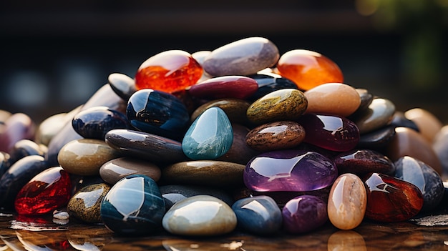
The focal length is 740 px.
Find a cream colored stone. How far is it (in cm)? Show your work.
Location: (347, 202)
Opposite edges: (344, 229), (350, 174)
Apparent span = sqrt((350 - 344)^2 + (229 - 174)^2) = 55 px
Real span ≈ 2.6 cm
Distance = focal length * real span / apparent span = 740 * 2.6 / 55 = 35.0 cm
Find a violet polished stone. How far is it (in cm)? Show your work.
Location: (289, 171)
Opposite edges: (243, 173), (337, 170)
Apparent span = sqrt((337 - 243)^2 + (173 - 170)^2) = 94 px
Real span ≈ 4.4 cm
Distance = focal length * real span / apparent span = 740 * 4.4 / 94 = 34.6 cm
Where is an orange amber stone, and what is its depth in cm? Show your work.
Location: (168, 71)
Opposite edges: (135, 77), (201, 66)
Apparent span = sqrt((201 - 135)^2 + (77 - 66)^2) = 67 px
Real span ≈ 3.6 cm
Distance = focal length * real span / apparent span = 740 * 3.6 / 67 = 39.8 cm
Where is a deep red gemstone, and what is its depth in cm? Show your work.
Location: (44, 192)
Opposite edges: (16, 210), (69, 176)
Apparent span = sqrt((69 - 16)^2 + (210 - 176)^2) = 63 px
Real span ≈ 3.2 cm
Distance = focal length * real span / apparent span = 740 * 3.2 / 63 = 37.6 cm
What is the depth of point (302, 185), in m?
0.344
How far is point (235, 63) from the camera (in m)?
0.405
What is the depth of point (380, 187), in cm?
34.8
